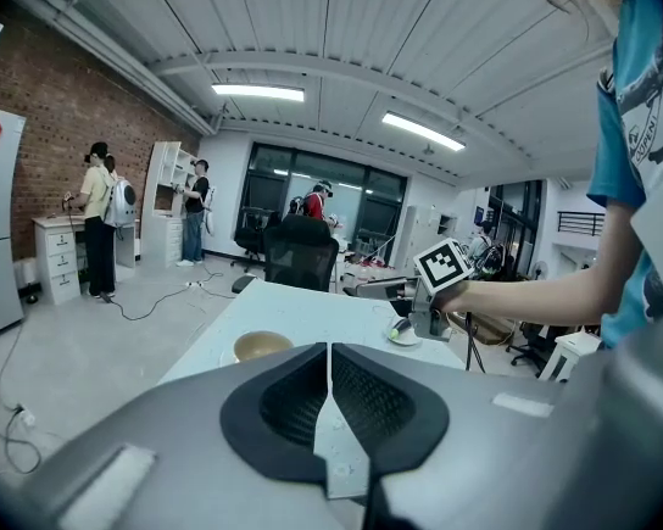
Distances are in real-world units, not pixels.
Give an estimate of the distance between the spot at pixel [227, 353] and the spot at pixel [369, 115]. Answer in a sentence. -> The spot at pixel [227, 353] and the spot at pixel [369, 115] are 10.5 ft apart.
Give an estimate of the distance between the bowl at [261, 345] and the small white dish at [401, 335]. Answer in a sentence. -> The bowl at [261, 345] and the small white dish at [401, 335] are 1.4 ft apart.
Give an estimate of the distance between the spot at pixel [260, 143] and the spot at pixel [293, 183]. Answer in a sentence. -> The spot at pixel [260, 143] and the spot at pixel [293, 183] are 3.9 ft apart.
